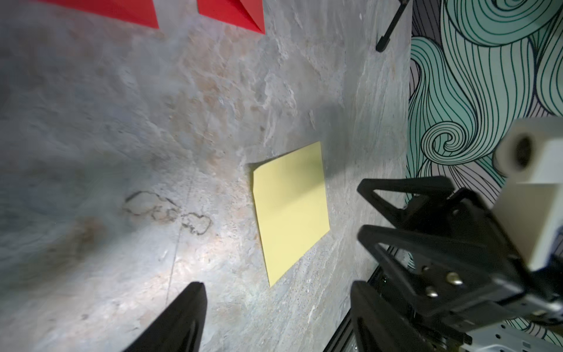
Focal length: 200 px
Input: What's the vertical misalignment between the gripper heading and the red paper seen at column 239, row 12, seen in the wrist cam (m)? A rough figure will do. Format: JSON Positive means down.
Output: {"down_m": -0.13}
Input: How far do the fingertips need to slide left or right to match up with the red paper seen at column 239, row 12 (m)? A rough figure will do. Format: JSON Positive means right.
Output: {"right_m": -0.03}
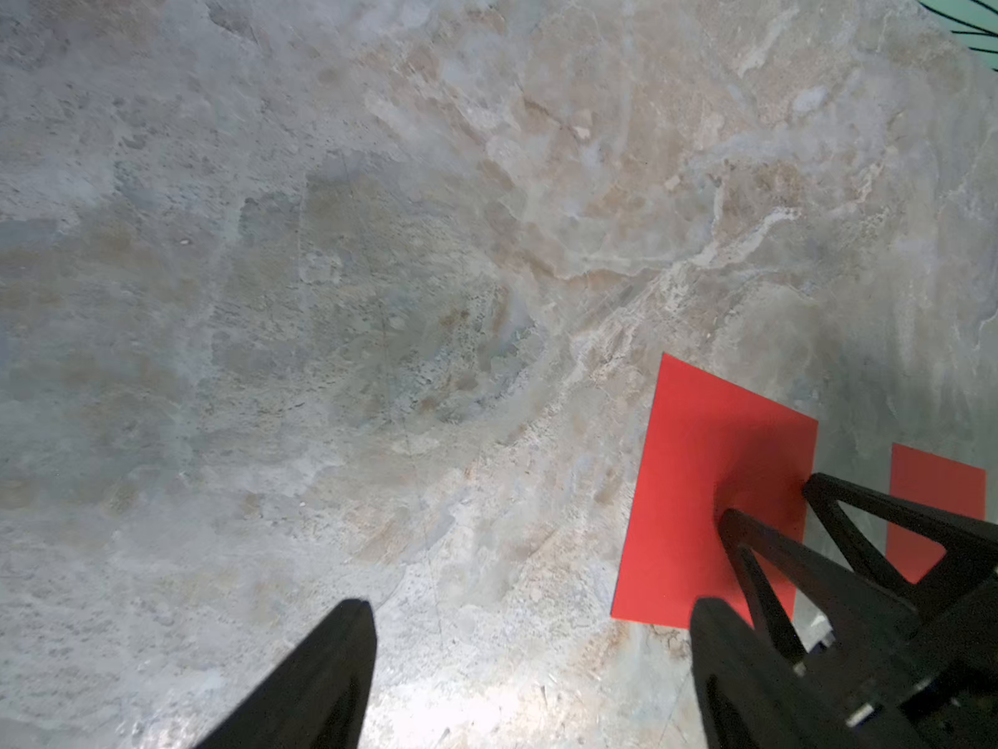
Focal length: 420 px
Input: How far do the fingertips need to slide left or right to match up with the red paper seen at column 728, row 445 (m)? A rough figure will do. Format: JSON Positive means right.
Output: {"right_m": 0.11}
